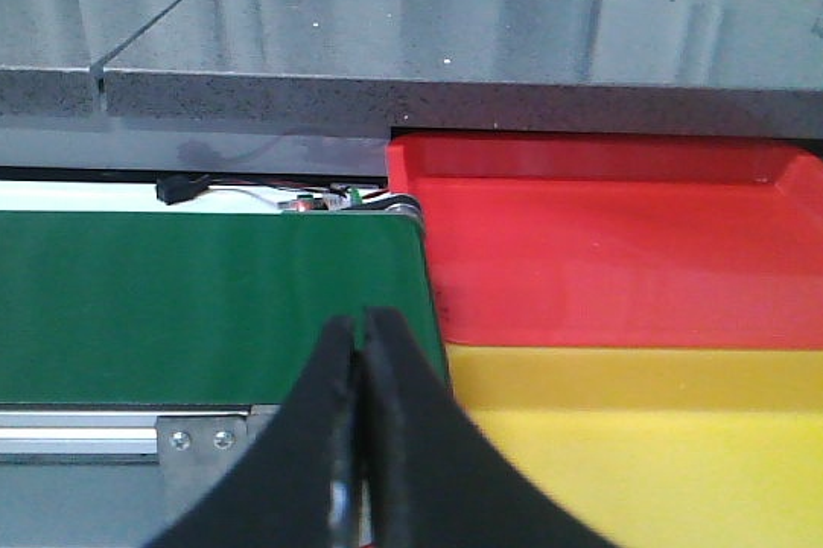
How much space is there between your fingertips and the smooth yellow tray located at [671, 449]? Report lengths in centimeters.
The gap between the jaw tips and the smooth yellow tray located at [671, 449] is about 29.5 cm.
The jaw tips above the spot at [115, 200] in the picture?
No.
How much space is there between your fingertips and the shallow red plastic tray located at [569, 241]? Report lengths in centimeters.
The gap between the jaw tips and the shallow red plastic tray located at [569, 241] is about 43.1 cm.
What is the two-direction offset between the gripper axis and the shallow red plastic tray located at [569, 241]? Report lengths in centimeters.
Aligning the claw with the shallow red plastic tray located at [569, 241] in the end effector's frame takes 14.4 cm to the right and 16.1 cm down.
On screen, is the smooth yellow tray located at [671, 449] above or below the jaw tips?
In the picture, the smooth yellow tray located at [671, 449] is below the jaw tips.
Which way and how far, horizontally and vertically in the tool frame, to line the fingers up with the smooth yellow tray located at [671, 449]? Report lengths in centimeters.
The in-plane displacement from the gripper axis to the smooth yellow tray located at [671, 449] amounts to 14.4 cm to the right and 17.7 cm down.
